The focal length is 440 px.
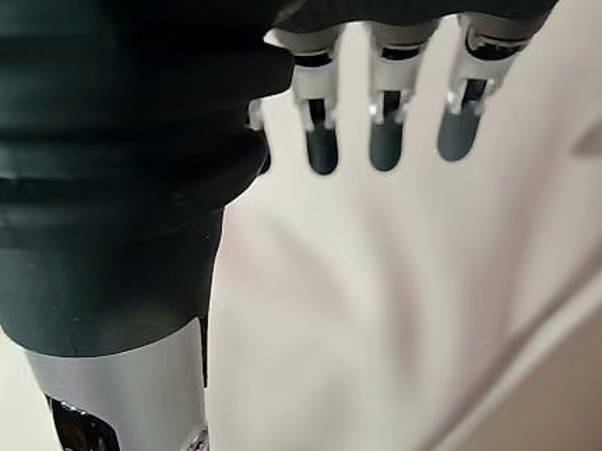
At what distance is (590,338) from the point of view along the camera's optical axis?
1.074ft

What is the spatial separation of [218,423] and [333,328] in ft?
0.298

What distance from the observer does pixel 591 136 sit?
0.260 metres

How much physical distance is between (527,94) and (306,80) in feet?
0.537

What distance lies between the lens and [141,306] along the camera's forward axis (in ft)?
0.178

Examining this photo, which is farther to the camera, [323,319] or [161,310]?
[323,319]

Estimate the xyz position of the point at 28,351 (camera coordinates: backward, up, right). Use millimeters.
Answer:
(-56, -16, -34)

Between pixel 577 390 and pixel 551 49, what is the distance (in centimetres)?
24.8

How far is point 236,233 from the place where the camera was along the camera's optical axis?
0.276 metres

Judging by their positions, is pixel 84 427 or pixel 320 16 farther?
pixel 320 16

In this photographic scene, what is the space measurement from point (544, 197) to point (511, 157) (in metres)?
0.036

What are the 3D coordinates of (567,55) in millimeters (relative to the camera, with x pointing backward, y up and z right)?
(-244, 90, 143)

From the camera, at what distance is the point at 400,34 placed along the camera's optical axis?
13.0cm

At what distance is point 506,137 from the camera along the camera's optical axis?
25.1 cm

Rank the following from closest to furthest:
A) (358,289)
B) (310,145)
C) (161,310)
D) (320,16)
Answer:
(161,310)
(320,16)
(310,145)
(358,289)

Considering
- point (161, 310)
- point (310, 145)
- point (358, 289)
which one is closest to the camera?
point (161, 310)

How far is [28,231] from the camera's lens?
4.6 cm

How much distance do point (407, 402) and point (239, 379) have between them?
0.366ft

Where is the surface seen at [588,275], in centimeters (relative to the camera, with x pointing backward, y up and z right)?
(-32.6, -3.8, 21.9)

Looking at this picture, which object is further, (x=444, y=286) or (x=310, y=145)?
(x=444, y=286)

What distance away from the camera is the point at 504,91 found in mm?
248

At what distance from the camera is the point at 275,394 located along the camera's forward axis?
0.261 m

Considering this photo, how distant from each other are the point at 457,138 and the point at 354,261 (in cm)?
9.9
